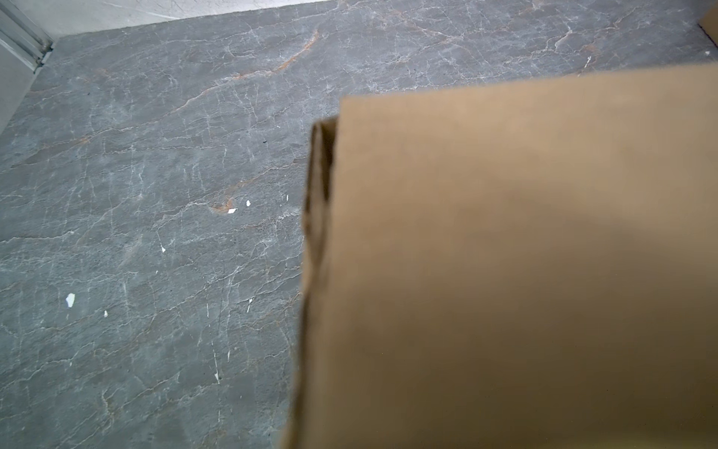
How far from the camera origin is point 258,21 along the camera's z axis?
313mm

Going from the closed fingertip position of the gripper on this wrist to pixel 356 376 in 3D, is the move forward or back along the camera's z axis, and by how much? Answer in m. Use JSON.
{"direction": "back", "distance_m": 0.020}

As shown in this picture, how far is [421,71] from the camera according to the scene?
260mm

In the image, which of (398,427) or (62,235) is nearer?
(398,427)

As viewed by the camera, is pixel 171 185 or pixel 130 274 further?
pixel 171 185

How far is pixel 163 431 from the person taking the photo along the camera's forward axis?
0.15 m

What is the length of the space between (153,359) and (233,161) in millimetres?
151

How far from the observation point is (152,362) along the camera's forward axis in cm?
16.8

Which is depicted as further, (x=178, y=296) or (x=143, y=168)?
(x=143, y=168)

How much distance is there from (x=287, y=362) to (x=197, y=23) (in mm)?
388

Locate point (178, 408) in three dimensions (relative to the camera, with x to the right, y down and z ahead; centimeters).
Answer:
(-11.3, 11.4, 15.7)

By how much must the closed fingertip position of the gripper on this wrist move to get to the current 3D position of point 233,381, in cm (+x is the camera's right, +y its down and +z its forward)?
(-8.0, 5.0, 6.7)

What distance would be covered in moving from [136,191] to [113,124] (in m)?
0.09

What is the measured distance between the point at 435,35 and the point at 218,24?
10.48 inches

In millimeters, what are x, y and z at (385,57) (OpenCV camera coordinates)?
(29, -156, 272)

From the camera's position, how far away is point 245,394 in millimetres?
158

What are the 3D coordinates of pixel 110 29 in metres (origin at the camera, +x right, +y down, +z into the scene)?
(-0.325, -0.223, 0.328)

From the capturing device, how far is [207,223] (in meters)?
0.21

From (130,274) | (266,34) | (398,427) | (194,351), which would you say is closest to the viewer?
(398,427)

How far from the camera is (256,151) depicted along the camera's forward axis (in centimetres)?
23.4

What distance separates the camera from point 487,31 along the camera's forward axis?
279 mm

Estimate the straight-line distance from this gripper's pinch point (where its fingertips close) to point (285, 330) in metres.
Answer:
0.09

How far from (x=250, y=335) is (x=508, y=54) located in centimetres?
34.0

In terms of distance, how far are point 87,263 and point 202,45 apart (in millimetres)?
250

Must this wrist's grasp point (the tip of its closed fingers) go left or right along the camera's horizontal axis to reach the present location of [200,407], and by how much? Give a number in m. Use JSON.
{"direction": "left", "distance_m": 0.098}

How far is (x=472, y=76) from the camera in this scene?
9.98 inches

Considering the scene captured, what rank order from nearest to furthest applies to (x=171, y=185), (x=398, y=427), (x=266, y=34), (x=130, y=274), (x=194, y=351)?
(x=398, y=427) < (x=194, y=351) < (x=130, y=274) < (x=171, y=185) < (x=266, y=34)
